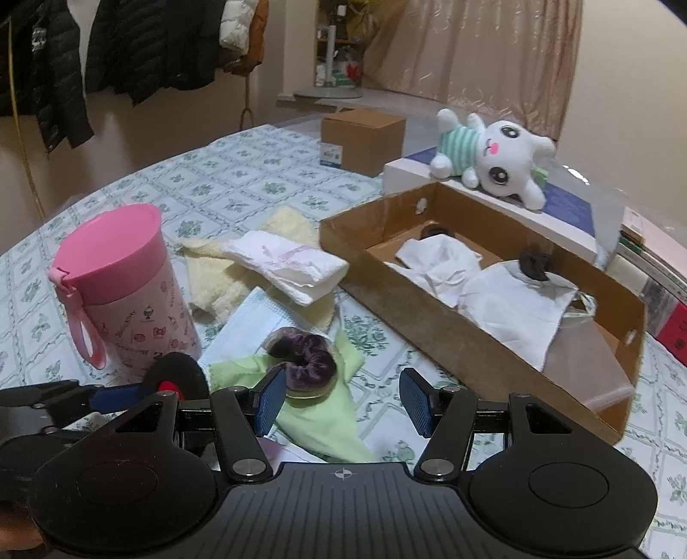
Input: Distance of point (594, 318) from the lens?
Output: 309 mm
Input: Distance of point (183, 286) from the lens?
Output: 331 mm
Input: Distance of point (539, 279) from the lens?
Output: 330 mm
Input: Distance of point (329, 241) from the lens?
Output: 320 mm
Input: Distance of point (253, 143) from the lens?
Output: 702 mm
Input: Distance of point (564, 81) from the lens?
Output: 1115 mm
